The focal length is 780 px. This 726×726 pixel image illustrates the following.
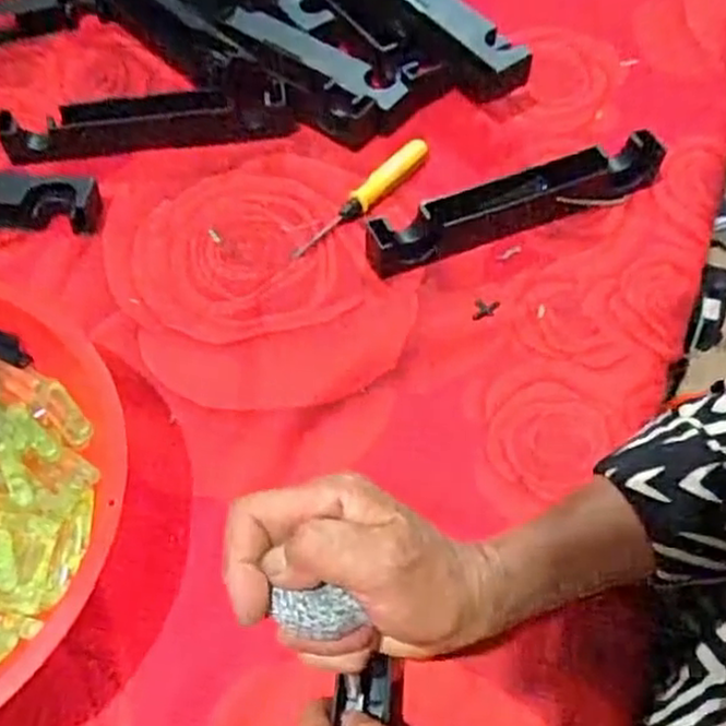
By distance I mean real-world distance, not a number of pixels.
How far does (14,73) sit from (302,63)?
0.855 feet

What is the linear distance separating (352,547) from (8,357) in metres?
0.230

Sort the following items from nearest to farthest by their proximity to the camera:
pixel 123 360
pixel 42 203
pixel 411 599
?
1. pixel 411 599
2. pixel 123 360
3. pixel 42 203

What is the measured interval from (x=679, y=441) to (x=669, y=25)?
41.8cm

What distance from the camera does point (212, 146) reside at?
0.557m

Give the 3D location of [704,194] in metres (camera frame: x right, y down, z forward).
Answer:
(0.227, -0.110, 0.547)

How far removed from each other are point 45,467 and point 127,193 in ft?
0.780

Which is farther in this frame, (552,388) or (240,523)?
(552,388)

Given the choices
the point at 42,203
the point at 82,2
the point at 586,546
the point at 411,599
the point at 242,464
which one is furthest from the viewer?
the point at 82,2

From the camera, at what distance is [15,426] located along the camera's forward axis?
15.09 inches

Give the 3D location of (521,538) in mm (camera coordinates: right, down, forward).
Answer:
(65, 73, 320)

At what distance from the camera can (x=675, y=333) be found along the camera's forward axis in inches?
19.07

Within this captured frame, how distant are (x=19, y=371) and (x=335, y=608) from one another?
220 mm

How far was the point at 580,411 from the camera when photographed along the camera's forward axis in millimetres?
442

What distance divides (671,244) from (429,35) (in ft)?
0.709

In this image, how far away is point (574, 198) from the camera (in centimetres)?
52.0

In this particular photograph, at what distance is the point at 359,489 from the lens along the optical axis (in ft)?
0.969

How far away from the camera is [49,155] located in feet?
1.788

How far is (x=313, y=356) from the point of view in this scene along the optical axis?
438mm

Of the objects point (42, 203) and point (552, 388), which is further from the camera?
point (42, 203)

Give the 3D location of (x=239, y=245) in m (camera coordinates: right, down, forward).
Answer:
(-0.080, -0.075, 0.506)

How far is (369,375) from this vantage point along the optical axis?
43.7cm

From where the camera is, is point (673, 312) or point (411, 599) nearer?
point (411, 599)
